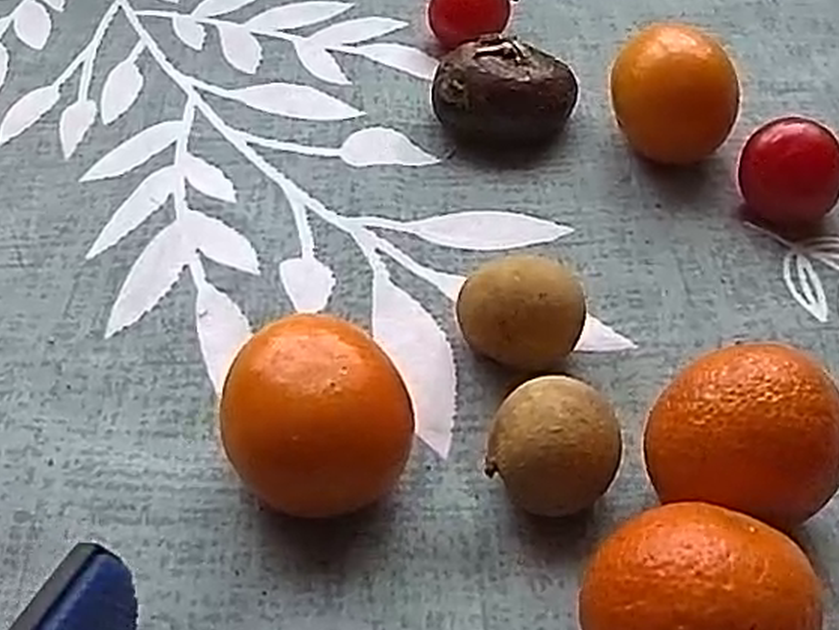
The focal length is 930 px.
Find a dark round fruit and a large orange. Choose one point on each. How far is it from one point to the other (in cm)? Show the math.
Dark round fruit: at (498, 89), depth ≈ 25.9 cm
Large orange: at (699, 605), depth ≈ 12.8 cm
Offset in the image plane ≈ 10.6 cm
Depth offset = 25.9 - 12.8 = 13.1 cm
Total distance = √(offset in the image plane² + depth offset²) = √(10.6² + 13.1²) = 16.9 cm
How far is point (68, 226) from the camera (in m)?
0.241
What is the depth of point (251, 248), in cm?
23.4
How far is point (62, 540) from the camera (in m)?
0.167
